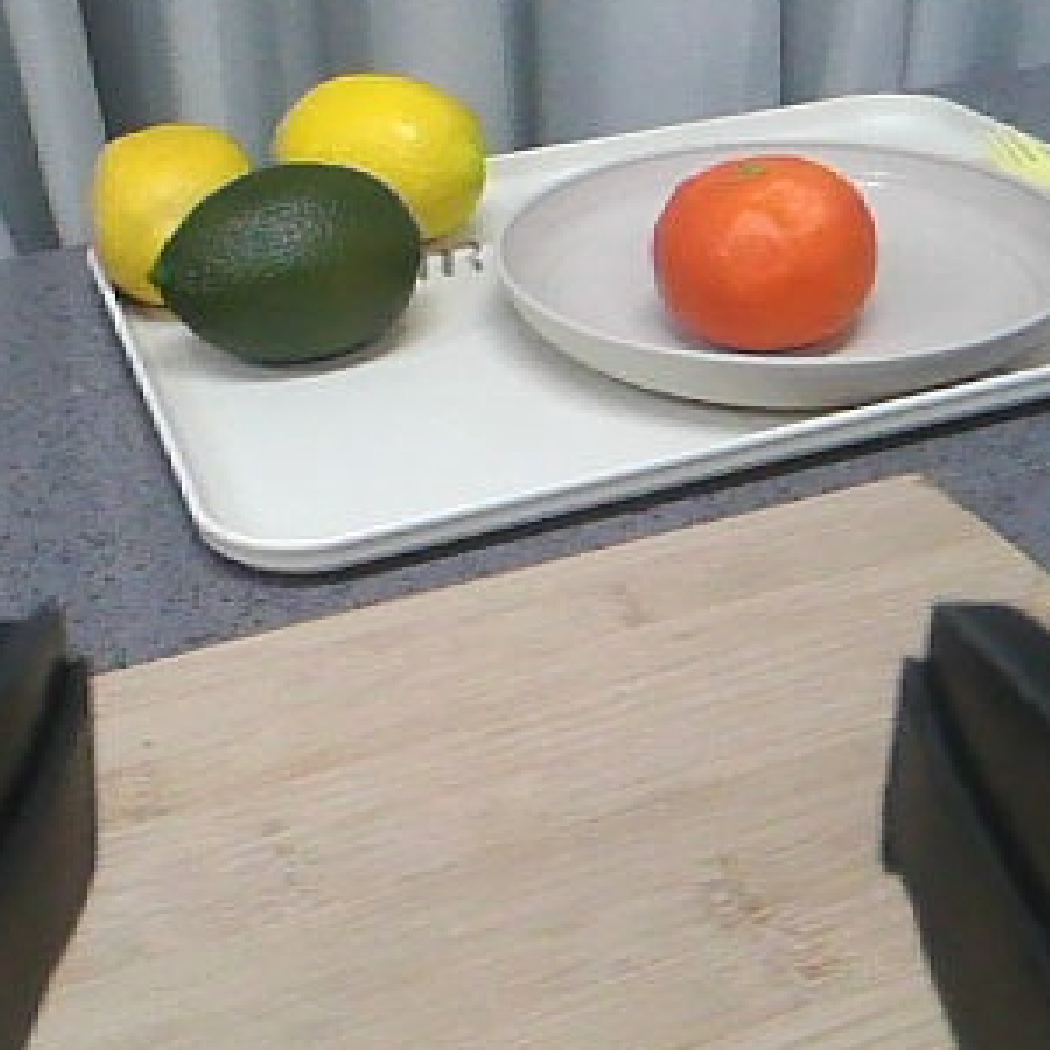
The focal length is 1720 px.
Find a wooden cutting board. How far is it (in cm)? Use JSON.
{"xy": [498, 918], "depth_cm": 32.0}
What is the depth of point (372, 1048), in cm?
29.5
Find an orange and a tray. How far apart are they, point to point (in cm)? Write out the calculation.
Orange: pixel (761, 246), depth ≈ 51.8 cm
Tray: pixel (453, 432), depth ≈ 51.8 cm
Difference in the image plane ≈ 10.8 cm
Depth difference = 51.8 − 51.8 = 0.0 cm
Distance = √(difference in the image plane² + depth difference²) = √(10.8² + 0.0²) = 10.8 cm
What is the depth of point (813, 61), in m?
0.812
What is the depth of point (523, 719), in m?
0.373
